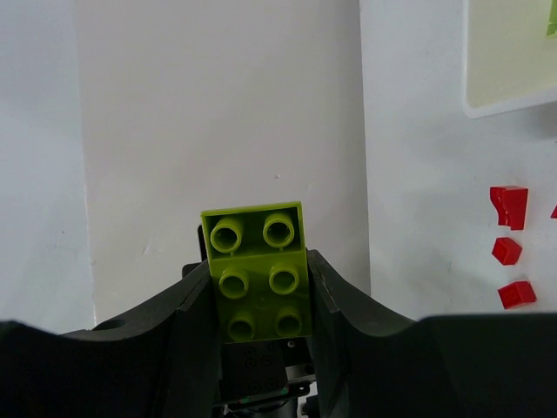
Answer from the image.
Question: Before I do anything, I need to know how wide the lime yellow-green studded plastic brick @ 254,243 is. Roughly is fine.
Answer: 3 cm

Question: how long is the lime yellow-green studded plastic brick @ 254,243 actually, not in the image
Roughly is fine.
Answer: 5 cm

Question: So how far away from us is the lime yellow-green studded plastic brick @ 254,243 in this picture? Roughly is fine.
Answer: 12 cm

